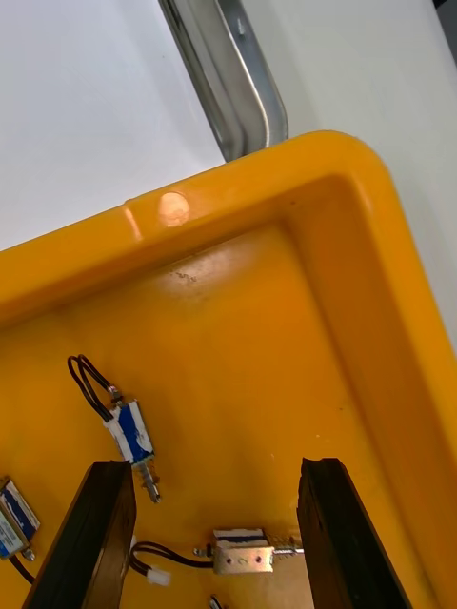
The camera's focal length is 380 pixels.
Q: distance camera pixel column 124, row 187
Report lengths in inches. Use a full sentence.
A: Seen from the camera, pixel column 124, row 187 lies at a depth of 7 in.
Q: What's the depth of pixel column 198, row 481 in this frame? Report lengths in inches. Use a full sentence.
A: From the lens, pixel column 198, row 481 is about 8 in away.
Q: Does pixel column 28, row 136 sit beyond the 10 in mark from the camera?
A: No
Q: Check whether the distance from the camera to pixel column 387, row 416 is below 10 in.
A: Yes
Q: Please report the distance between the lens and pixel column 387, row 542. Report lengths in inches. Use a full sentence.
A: Looking through the camera, pixel column 387, row 542 is about 8 in away.
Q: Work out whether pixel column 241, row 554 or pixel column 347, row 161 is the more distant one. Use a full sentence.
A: Measured from the camera, the farther of pixel column 241, row 554 and pixel column 347, row 161 is pixel column 241, row 554.
